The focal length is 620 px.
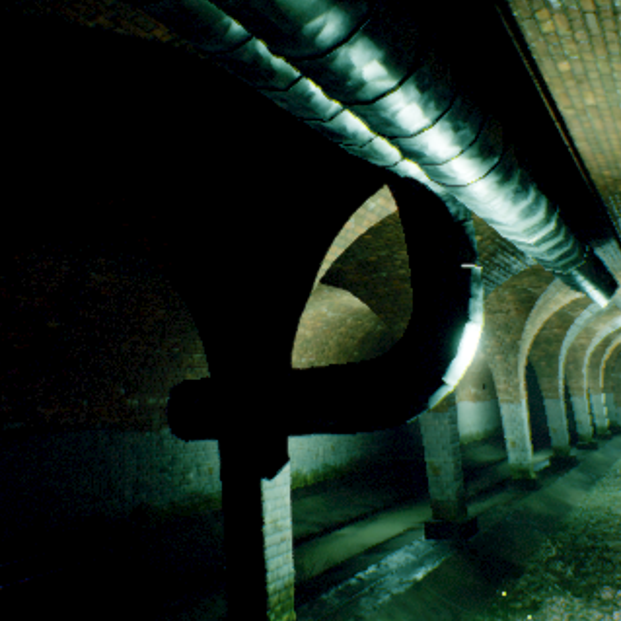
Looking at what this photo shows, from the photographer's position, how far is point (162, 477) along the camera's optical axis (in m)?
11.4

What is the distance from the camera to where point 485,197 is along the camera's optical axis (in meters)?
4.54

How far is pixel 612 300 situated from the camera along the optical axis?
1676 centimetres

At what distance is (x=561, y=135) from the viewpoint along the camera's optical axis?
5622 millimetres

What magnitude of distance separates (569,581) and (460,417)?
17.9m

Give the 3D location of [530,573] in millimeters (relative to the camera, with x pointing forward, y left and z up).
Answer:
(8712, -2929, -3436)

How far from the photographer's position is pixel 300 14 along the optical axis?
223 cm

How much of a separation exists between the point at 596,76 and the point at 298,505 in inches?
465

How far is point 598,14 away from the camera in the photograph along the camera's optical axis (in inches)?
147

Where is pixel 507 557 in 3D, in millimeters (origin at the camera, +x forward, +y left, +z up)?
(9211, -2777, -3425)

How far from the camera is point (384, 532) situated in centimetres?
1290

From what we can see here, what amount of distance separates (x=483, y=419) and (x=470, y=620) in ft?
75.7

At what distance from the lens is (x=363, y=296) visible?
1002 cm

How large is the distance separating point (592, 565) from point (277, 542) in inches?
241

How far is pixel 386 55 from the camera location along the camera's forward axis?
2.64 meters

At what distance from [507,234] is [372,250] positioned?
346 centimetres

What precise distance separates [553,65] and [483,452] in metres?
23.8

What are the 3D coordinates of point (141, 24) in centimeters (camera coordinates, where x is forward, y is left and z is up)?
(372, 106, 180)

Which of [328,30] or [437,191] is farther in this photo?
[437,191]
